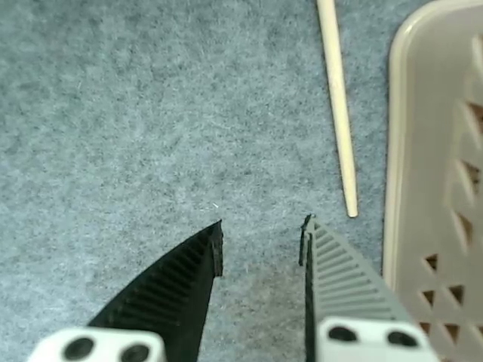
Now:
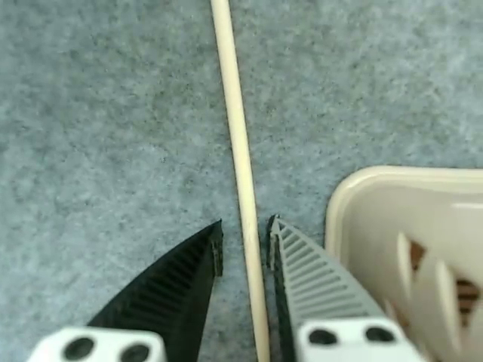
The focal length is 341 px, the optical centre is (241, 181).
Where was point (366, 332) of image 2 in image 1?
on the gripper
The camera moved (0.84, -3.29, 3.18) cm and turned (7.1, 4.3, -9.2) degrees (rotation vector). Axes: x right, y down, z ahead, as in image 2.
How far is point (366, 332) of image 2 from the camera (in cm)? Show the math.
Same point in image 1: it moves with the camera, so can't triangulate
Depth by eye ≈ 7.4 cm
